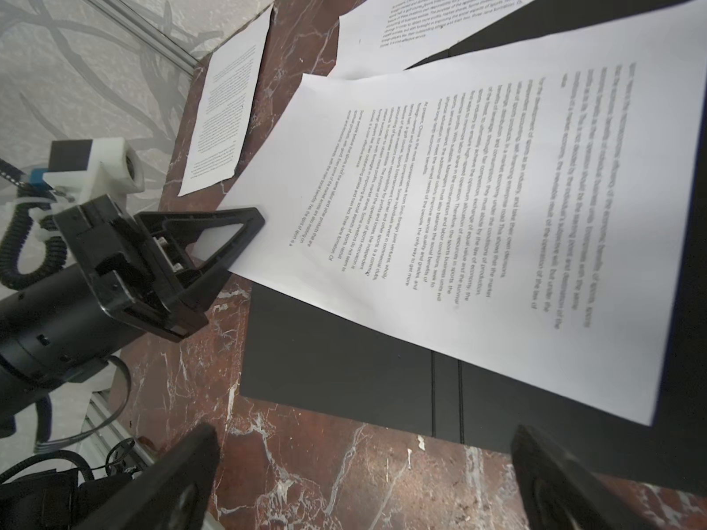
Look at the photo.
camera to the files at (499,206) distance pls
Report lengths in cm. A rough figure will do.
21
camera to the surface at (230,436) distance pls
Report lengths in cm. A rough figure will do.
34
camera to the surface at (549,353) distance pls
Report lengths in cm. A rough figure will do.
17
